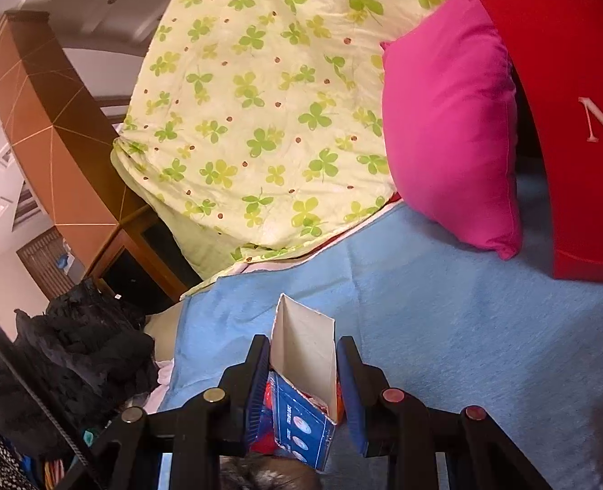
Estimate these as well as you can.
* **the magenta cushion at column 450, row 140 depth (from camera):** 29 cm
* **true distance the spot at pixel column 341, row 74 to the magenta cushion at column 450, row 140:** 51 cm
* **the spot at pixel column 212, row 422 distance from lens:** 7 cm
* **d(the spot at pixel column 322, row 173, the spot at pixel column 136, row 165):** 75 cm
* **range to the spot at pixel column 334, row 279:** 52 cm
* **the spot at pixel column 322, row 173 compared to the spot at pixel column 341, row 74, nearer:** The spot at pixel column 341, row 74
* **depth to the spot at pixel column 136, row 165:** 95 cm
